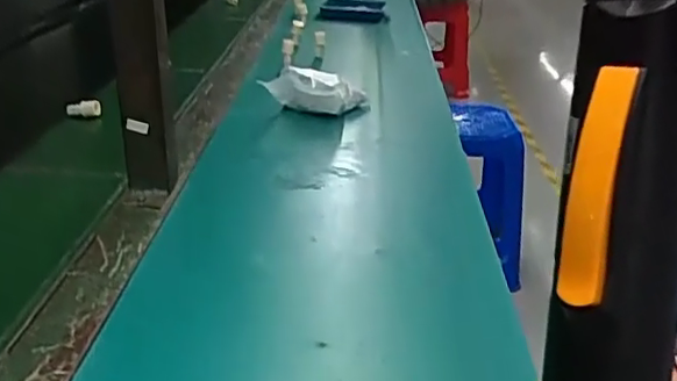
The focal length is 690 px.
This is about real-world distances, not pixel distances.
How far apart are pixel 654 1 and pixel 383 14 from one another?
1.295m

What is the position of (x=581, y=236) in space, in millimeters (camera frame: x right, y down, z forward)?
(59, 11, 167)

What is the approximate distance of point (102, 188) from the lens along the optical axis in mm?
645

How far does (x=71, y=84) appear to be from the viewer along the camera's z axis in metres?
1.248

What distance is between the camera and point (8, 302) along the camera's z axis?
0.533 meters

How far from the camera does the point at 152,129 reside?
63.7 cm

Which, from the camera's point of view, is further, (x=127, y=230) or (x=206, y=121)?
(x=206, y=121)

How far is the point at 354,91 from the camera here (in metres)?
0.920

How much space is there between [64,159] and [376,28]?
705 millimetres

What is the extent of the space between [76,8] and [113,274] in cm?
81.2

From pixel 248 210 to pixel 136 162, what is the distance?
0.398ft

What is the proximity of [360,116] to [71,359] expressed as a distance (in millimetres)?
536

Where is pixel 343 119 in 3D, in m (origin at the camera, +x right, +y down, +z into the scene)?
(0.007, -0.093, 0.894)

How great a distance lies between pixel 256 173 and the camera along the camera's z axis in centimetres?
70.4

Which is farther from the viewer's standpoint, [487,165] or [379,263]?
[487,165]

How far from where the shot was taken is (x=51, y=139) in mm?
885

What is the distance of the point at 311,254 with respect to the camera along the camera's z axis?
0.613m

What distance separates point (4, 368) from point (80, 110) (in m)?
0.492

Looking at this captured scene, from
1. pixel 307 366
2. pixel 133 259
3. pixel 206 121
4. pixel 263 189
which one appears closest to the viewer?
pixel 307 366

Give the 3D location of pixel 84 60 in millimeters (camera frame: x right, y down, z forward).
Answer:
(-453, -231, 1226)

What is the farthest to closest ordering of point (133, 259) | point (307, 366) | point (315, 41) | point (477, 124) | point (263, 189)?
point (477, 124) → point (315, 41) → point (263, 189) → point (133, 259) → point (307, 366)

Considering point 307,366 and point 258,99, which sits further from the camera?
point 258,99

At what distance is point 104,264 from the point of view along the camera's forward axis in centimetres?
55.4
